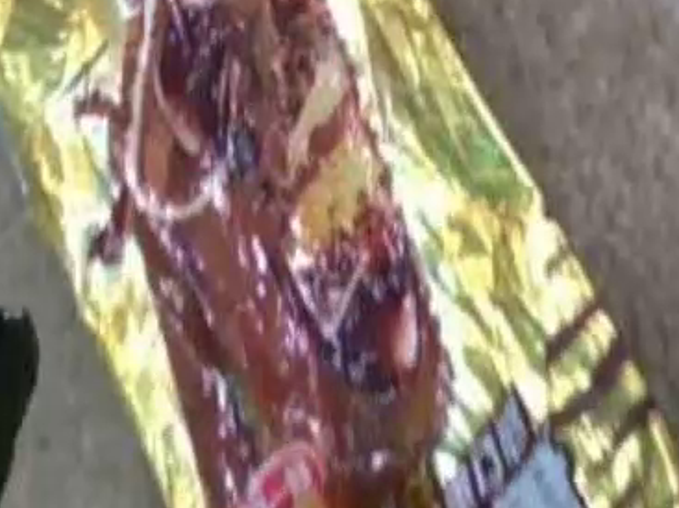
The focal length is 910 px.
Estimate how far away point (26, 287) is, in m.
0.16
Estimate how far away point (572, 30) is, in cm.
14.7
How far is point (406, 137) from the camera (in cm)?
14.5
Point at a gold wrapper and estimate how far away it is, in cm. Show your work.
Pixel: (298, 237)
Endpoints: (106, 353), (513, 150)
Apparent size = √((513 - 106)² + (353 - 150)²) = 455 px
Physical size ≈ 7.2 cm
Distance = focal length · physical size / apparent size = 910 · 7.2 / 455 = 14.4 cm
